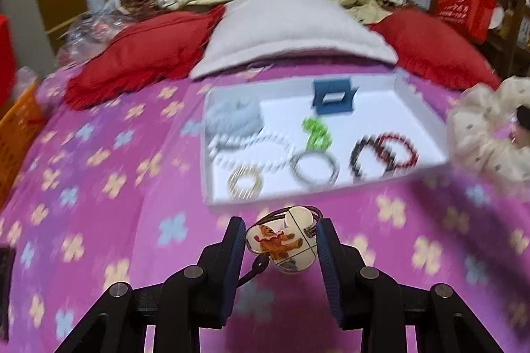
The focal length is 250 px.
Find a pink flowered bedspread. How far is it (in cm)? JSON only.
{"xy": [118, 225], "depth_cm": 25.9}
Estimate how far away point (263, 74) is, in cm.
47.1
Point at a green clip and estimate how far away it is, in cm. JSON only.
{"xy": [316, 133], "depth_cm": 33.9}
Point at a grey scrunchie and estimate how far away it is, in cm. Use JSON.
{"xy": [233, 116], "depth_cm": 32.1}
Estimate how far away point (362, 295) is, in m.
0.067
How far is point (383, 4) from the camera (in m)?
0.876
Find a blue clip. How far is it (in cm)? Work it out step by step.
Pixel: (333, 97)
Edges: (333, 78), (335, 114)
Span in the image = sqrt((335 - 333)^2 + (114 - 78)^2) = 36 px
Actual span: about 5.5 cm
Depth = focal length * actual span / span in the image = 250 * 5.5 / 36 = 38.2 cm
